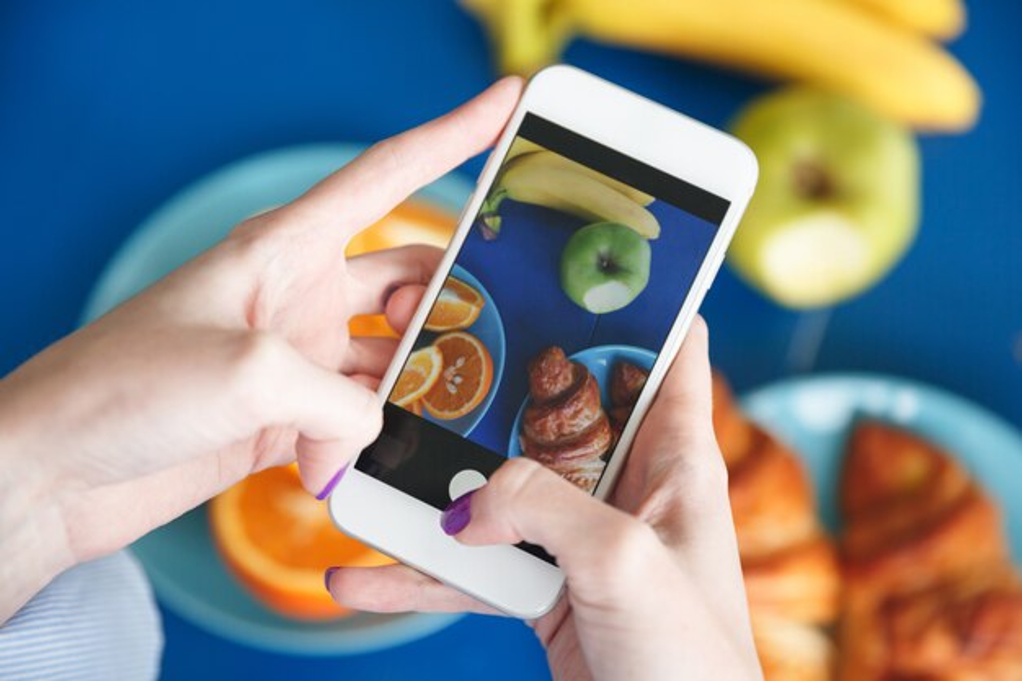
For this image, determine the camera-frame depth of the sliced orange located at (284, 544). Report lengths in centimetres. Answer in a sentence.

Along the camera's viewing axis, the sliced orange located at (284, 544) is 56.6 cm out.

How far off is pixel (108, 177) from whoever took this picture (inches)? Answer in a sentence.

Measured from the camera, pixel (108, 177) is 25.3 in away.

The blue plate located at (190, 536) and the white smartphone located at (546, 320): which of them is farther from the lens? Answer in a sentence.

Of the blue plate located at (190, 536) and the white smartphone located at (546, 320), the one farther from the camera is the blue plate.

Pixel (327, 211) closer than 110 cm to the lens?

Yep.

